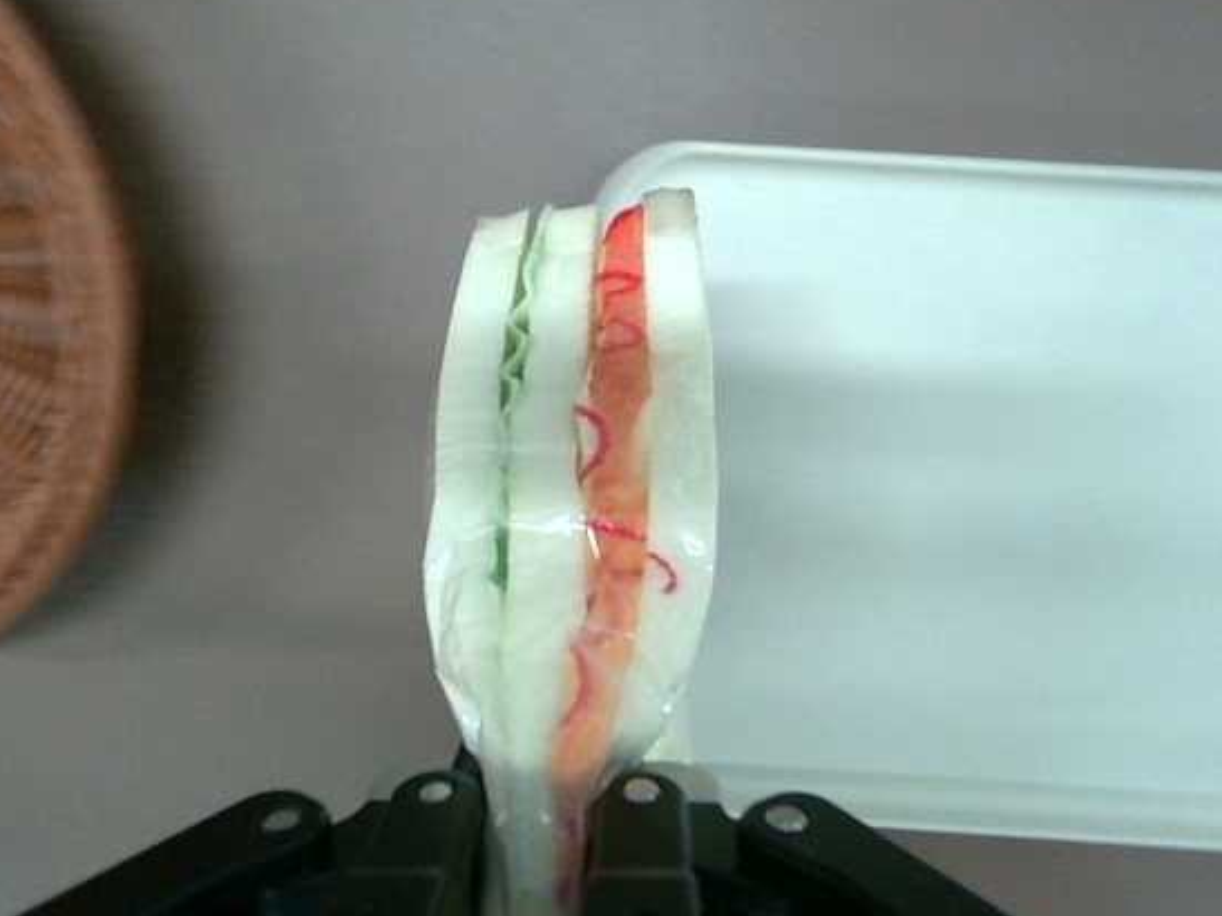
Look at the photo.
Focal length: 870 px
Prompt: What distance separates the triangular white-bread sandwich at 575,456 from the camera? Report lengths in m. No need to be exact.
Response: Estimated at 0.15 m.

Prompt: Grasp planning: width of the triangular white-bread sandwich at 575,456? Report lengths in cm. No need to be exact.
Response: Something like 5 cm.

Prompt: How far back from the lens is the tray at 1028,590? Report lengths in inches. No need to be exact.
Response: Its depth is about 13 in.

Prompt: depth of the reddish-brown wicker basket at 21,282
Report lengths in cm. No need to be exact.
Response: Looks like 31 cm.

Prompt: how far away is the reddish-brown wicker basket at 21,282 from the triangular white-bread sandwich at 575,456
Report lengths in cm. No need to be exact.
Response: 27 cm

